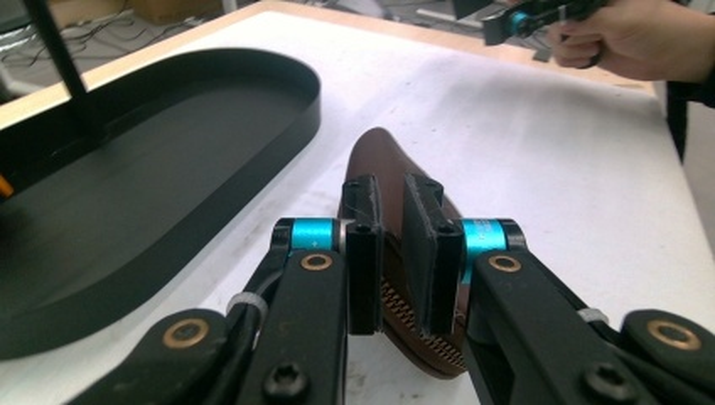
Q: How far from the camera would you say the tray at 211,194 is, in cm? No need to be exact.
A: 20cm.
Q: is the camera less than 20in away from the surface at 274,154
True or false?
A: True.
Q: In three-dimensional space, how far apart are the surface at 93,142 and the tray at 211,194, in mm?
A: 146mm.
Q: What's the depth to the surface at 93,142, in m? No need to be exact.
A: 0.27m.
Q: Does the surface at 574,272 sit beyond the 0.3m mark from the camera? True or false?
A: False.
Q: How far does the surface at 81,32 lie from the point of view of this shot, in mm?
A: 2021mm.
